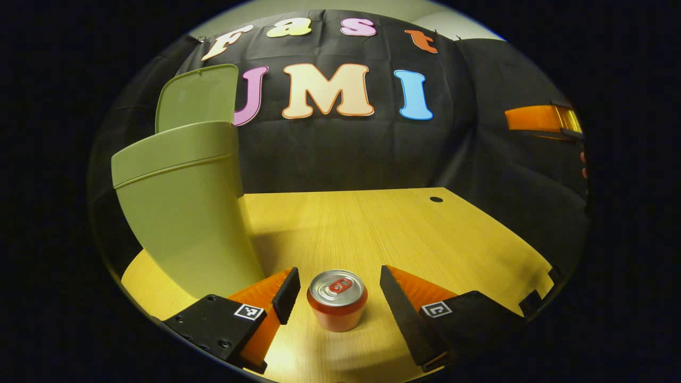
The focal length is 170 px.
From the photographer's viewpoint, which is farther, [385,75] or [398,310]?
[385,75]

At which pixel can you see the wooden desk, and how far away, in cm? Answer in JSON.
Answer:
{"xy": [383, 229], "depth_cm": 44.9}

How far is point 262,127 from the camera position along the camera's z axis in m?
0.571

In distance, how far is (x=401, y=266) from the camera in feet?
1.029

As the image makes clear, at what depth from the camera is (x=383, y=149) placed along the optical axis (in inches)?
24.93

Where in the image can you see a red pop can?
(337, 299)

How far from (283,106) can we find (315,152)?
247mm

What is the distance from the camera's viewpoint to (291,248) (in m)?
0.370

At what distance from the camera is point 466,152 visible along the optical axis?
0.587 metres

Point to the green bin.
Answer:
(181, 205)

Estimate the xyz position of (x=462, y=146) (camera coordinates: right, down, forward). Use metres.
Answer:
(0.559, -0.247, 0.598)

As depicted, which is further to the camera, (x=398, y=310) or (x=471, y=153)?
(x=471, y=153)

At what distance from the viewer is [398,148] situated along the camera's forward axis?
628 mm

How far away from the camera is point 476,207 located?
1.835 ft

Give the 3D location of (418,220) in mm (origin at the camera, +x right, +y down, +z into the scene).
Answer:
(242, 94, 479)

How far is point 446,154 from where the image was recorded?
0.634 meters

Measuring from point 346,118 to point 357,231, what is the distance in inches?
17.78

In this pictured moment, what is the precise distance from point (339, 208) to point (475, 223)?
476mm

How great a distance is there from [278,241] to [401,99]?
2.286ft

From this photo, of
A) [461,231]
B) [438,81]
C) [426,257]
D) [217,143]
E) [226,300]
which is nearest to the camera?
[226,300]
